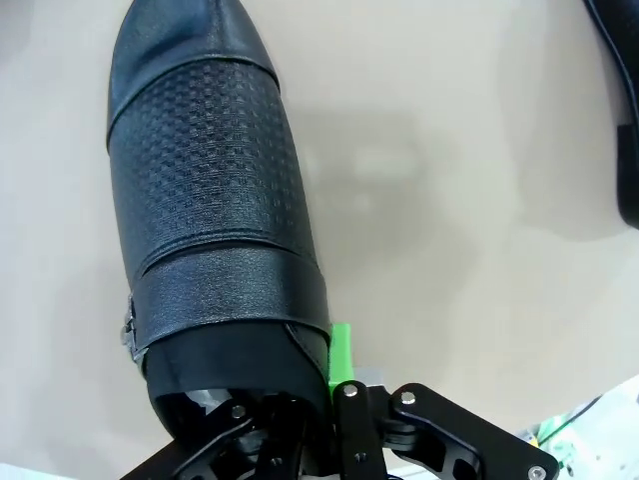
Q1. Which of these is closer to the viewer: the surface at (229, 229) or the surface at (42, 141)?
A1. the surface at (229, 229)

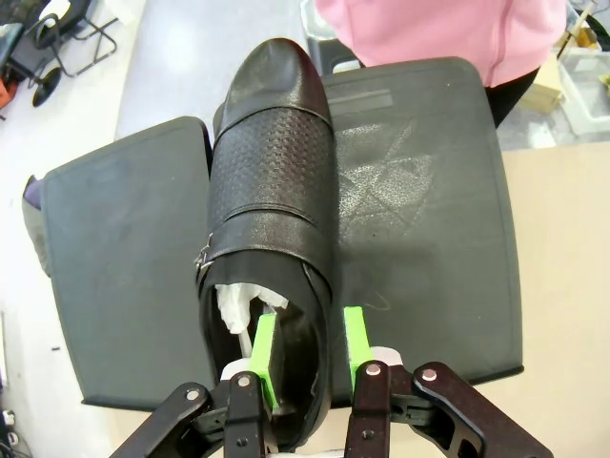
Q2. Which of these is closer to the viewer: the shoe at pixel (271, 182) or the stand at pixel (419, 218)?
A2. the shoe

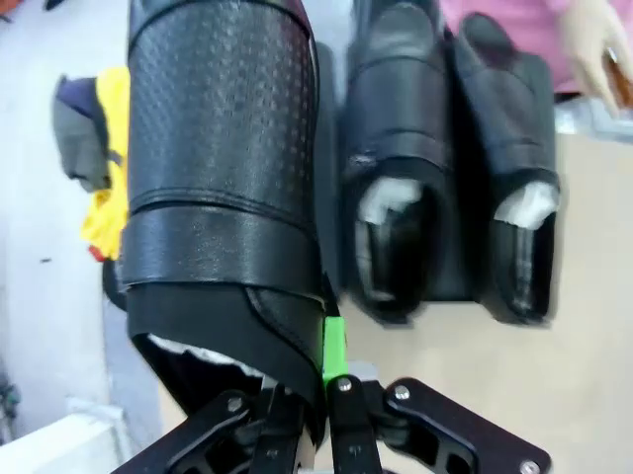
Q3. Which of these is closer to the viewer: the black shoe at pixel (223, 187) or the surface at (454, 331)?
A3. the black shoe at pixel (223, 187)

